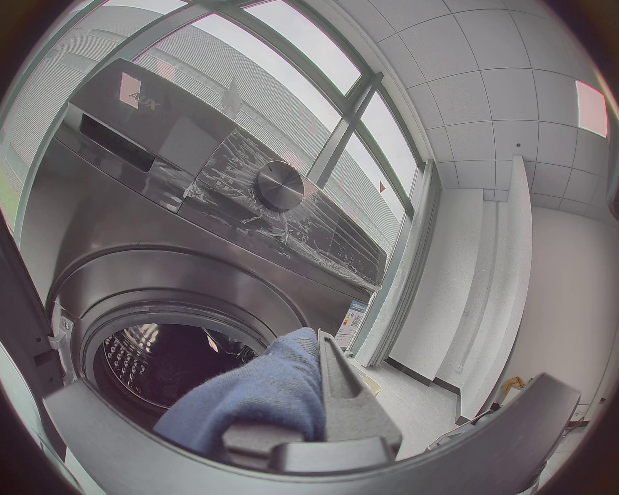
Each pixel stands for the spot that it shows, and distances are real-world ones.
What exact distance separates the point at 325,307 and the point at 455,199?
3042mm

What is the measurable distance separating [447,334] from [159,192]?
8.452 feet

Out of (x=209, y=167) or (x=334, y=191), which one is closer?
(x=209, y=167)

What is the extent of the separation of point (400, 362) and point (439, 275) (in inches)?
50.26

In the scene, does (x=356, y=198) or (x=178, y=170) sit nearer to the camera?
(x=178, y=170)

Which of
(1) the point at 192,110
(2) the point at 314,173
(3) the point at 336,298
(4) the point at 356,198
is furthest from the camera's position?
(4) the point at 356,198

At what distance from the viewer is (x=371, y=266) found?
0.32 meters

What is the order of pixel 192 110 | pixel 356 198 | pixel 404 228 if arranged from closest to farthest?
1. pixel 192 110
2. pixel 356 198
3. pixel 404 228

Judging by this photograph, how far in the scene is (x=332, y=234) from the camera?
0.25m

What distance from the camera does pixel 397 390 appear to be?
1200 mm

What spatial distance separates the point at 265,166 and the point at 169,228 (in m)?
0.12

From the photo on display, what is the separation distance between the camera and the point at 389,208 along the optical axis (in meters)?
1.77

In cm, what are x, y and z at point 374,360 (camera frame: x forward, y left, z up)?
(160.0, -73.9, -129.6)

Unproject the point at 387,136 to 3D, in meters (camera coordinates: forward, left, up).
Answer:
(1.538, -0.859, 1.209)

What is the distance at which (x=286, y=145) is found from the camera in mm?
1032

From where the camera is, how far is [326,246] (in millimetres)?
241

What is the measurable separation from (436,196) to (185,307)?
115.99 inches

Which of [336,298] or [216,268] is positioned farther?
[336,298]

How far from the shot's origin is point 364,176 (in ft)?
4.70

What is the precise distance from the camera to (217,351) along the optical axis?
0.46m

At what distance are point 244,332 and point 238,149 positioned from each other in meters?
0.22

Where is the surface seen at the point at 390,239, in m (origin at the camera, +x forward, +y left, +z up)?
(1.908, -0.983, 0.079)

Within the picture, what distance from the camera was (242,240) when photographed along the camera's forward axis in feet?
0.58
